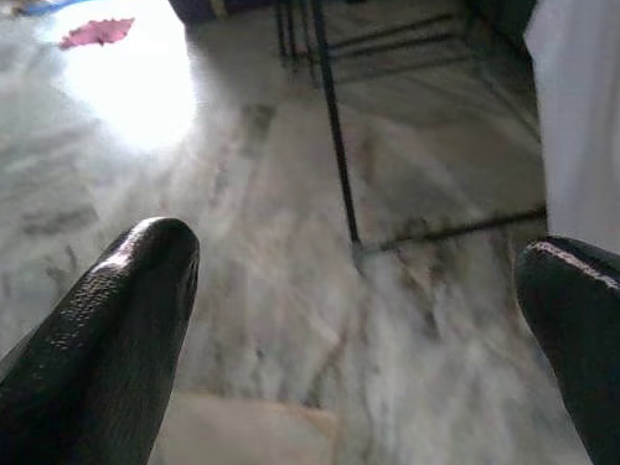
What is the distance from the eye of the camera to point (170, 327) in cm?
8.8

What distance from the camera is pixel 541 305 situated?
9.1cm

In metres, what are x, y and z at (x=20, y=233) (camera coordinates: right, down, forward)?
(-0.657, 0.003, 1.178)

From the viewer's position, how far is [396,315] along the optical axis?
35.75 inches

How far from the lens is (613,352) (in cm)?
7.0

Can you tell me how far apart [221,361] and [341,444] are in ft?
0.837

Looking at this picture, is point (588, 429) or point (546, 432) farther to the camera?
point (546, 432)

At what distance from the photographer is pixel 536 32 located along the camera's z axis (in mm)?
544

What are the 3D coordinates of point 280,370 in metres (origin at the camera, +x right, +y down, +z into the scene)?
(-0.048, 0.235, 0.873)

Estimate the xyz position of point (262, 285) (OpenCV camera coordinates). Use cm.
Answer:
(-9.1, 10.4, 99.0)

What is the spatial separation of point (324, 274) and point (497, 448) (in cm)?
42.2

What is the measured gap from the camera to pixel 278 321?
3.061 feet

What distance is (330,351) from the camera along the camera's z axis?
882 mm

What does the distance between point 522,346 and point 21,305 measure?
953 mm

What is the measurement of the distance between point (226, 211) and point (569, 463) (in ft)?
2.611

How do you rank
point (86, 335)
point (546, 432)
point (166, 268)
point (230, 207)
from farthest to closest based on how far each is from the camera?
point (230, 207), point (546, 432), point (166, 268), point (86, 335)

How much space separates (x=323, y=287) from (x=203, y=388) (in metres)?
0.277

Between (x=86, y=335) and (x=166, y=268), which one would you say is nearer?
(x=86, y=335)

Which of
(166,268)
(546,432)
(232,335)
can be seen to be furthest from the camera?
(232,335)

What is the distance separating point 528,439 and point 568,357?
0.775 meters

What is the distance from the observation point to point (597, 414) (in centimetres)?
7.6

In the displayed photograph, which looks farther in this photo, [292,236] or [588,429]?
[292,236]

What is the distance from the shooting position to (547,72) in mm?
539
